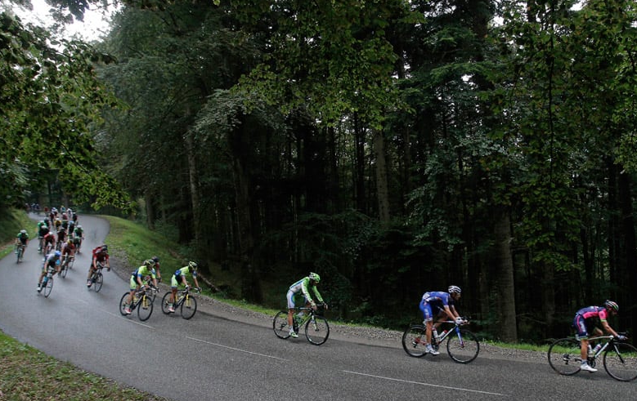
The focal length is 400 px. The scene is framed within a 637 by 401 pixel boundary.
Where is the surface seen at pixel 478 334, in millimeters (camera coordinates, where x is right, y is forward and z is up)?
(6727, 17586, -5646)

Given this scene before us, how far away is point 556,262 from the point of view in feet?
19.0

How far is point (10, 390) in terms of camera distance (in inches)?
283

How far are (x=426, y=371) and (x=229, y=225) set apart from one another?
24435 mm

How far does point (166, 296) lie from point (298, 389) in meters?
7.76

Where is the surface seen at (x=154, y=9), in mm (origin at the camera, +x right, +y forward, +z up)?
(-2175, 5135, 2529)

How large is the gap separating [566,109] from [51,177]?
8.12 meters

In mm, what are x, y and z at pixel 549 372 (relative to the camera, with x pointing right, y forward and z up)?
(4998, 9178, -3747)

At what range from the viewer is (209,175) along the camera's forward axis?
20.3 meters

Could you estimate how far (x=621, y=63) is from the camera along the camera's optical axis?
4805mm

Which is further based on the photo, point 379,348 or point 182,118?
point 182,118

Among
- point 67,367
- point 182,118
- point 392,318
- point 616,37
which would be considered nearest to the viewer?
point 616,37

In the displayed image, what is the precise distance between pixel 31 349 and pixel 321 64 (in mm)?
9499

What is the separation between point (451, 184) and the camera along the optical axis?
15187 millimetres

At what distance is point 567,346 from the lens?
12.9 meters

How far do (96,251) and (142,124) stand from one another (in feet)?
19.0

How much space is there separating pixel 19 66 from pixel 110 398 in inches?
219

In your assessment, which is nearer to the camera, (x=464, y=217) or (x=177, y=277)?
(x=177, y=277)

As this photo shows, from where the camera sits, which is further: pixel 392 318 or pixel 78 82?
pixel 392 318

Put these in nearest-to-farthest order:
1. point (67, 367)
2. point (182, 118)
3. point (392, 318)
point (67, 367)
point (182, 118)
point (392, 318)

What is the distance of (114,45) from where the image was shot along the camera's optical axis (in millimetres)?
16092

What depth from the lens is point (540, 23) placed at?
483cm

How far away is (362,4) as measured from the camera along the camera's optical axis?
178 inches
